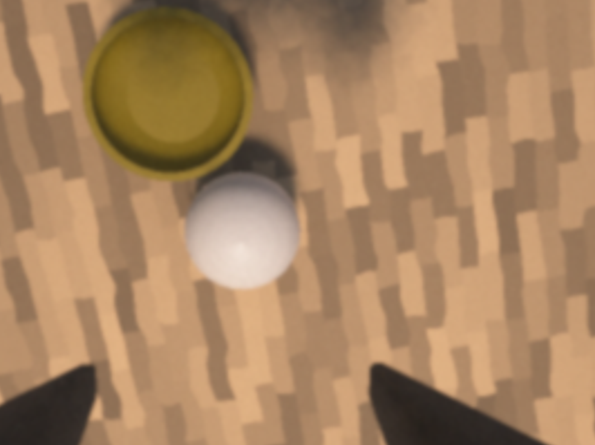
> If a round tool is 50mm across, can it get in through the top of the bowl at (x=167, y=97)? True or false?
true
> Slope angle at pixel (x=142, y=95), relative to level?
approx. 0°
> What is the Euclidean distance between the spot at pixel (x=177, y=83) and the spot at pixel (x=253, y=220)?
approx. 87mm
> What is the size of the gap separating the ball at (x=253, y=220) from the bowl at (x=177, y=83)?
approx. 5mm
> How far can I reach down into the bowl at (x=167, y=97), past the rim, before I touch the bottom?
approx. 18mm
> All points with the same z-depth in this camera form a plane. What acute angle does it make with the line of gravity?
approx. 76°
